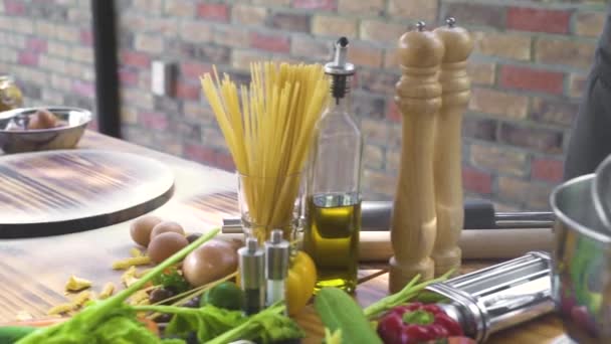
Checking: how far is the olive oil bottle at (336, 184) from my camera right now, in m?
Its depth is about 1.49 metres.
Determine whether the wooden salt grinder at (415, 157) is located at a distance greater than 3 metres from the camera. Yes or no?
no
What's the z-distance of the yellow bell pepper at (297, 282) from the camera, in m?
I'd say 1.40 metres.
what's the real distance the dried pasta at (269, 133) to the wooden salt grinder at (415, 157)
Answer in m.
Best guess: 0.18 metres.
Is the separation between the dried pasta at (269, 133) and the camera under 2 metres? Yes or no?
yes
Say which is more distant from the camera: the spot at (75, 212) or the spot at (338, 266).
The spot at (75, 212) is deeper.
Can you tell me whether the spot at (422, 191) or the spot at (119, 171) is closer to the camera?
The spot at (422, 191) is the nearer one.
